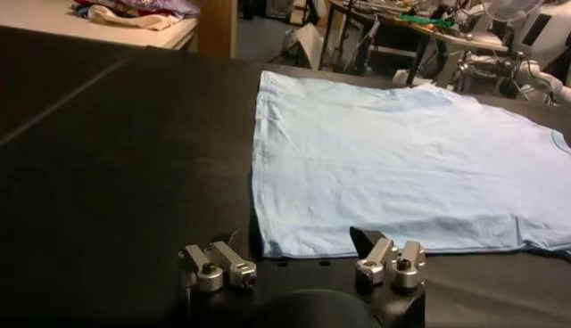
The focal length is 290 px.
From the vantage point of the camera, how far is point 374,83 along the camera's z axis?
0.665 meters

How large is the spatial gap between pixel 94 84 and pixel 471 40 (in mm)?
1776

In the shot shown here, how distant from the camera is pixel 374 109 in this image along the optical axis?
524mm

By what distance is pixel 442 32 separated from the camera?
163.0 cm

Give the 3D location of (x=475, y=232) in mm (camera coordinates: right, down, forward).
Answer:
(195, 69, 298)

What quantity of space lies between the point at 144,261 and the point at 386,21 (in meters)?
2.257

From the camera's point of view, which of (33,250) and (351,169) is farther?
(351,169)

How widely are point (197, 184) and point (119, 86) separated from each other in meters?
0.265

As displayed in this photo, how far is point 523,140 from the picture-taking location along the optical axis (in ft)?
1.723

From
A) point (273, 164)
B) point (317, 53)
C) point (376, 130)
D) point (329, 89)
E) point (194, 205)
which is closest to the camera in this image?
point (194, 205)

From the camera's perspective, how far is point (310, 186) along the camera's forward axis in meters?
0.317

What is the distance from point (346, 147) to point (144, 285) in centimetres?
29.2

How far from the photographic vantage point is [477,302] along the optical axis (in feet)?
0.763

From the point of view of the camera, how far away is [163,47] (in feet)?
2.093

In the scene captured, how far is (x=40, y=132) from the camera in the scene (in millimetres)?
321

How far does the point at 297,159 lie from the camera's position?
35.5 centimetres

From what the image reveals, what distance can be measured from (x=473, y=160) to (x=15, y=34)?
0.845 meters

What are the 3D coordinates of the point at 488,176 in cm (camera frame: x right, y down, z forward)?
(28.0, 1.5, 40.2)

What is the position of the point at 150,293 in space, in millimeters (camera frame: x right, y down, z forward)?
(-92, 87, 196)

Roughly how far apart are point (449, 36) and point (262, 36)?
3441 millimetres

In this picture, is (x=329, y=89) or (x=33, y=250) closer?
(x=33, y=250)

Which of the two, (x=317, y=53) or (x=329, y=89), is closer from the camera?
(x=329, y=89)

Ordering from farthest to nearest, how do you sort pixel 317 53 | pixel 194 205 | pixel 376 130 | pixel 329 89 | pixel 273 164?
pixel 317 53, pixel 329 89, pixel 376 130, pixel 273 164, pixel 194 205
